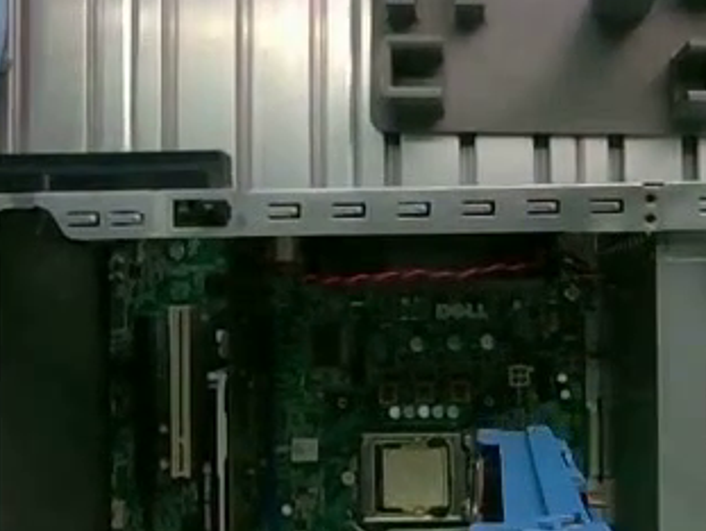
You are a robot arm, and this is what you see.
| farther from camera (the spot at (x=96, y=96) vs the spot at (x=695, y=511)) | The spot at (x=96, y=96). |
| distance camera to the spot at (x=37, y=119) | 50.3 cm. |
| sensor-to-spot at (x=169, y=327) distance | 47.3 cm. |
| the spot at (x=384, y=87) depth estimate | 43.9 cm. |
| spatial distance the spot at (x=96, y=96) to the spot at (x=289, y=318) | 15.7 cm. |
